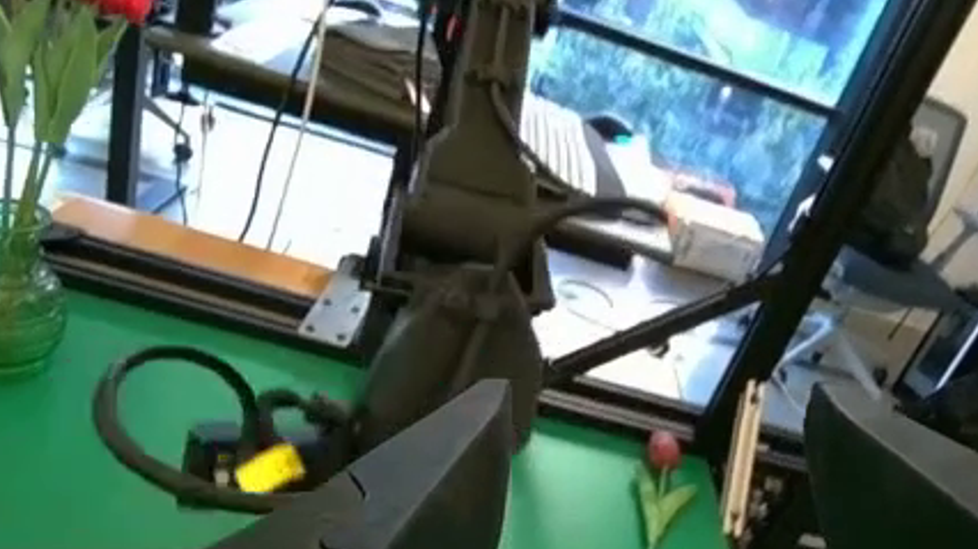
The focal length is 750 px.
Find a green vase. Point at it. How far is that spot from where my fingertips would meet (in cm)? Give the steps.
Where the fingertips would meet: at (661, 417), depth ≈ 11.0 cm
Green vase: at (5, 302), depth ≈ 55.2 cm
Forward = object depth − fingertip depth = 55.2 − 11.0 = 44.2 cm
Right of the fingertips ≈ -45.1 cm
Down from the fingertips ≈ -0.8 cm
Total distance = √(forward² + right² + down²) = √(44.2² + (-45.1)² + (-0.8)²) = 63.2 cm
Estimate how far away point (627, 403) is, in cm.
82.4
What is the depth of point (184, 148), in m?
2.642
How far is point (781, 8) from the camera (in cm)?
340.1
